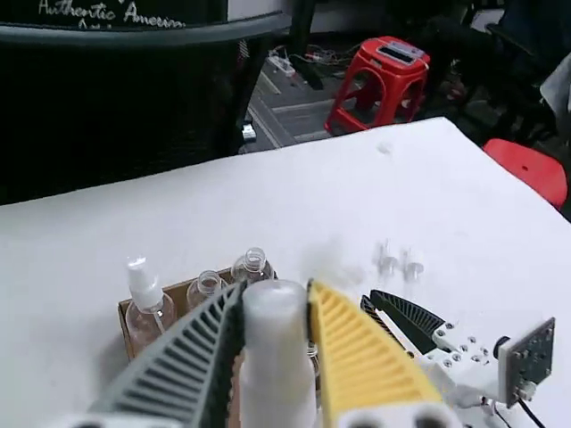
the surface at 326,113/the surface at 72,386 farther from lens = the surface at 326,113
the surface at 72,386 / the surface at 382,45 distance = 2.01 m
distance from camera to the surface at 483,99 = 2.48 m
